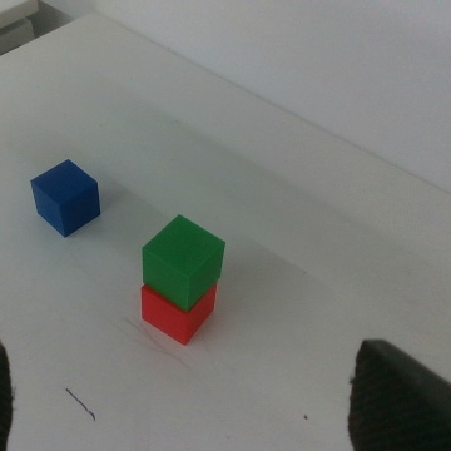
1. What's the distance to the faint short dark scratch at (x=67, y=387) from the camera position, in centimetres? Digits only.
49.5
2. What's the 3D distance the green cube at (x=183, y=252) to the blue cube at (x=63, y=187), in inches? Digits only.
7.0
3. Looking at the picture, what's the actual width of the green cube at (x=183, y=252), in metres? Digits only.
0.067
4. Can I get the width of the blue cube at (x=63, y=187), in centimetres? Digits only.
7.0
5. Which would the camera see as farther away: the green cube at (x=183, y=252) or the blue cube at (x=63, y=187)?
blue cube
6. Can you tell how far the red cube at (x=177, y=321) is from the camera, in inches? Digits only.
19.6
